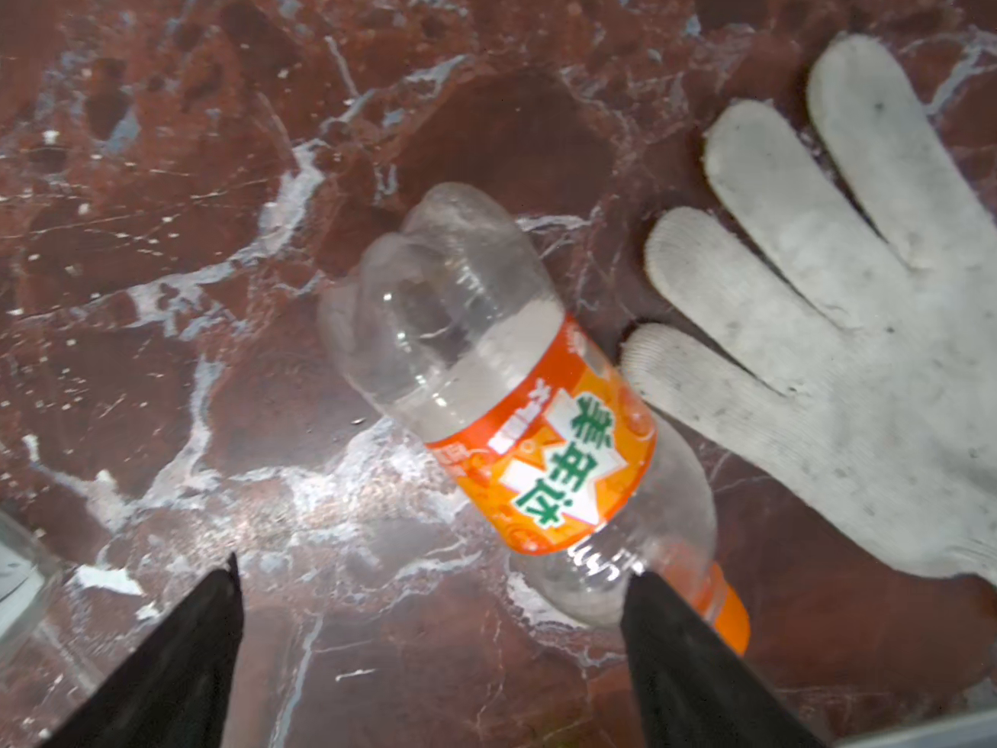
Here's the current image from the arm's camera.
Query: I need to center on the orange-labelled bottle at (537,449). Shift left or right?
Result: Right
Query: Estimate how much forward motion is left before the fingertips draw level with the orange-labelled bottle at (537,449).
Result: 3.8 cm
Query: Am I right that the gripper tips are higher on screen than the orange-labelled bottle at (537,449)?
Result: No
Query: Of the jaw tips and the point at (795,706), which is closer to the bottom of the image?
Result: The point at (795,706)
